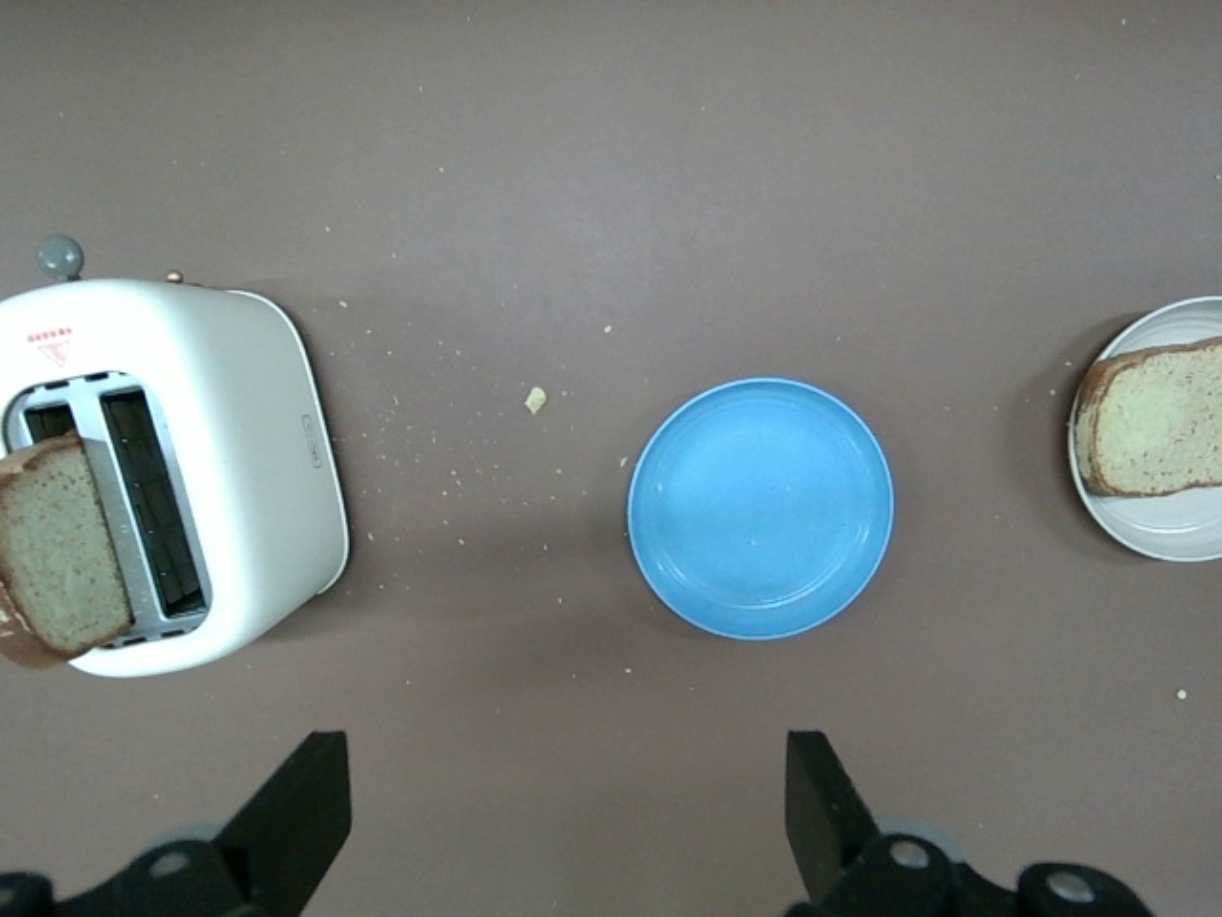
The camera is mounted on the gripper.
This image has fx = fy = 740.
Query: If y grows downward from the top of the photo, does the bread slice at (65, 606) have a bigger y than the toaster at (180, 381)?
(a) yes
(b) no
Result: a
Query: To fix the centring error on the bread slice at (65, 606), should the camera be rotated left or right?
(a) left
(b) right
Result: a
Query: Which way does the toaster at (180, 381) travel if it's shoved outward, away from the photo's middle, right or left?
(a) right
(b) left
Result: b
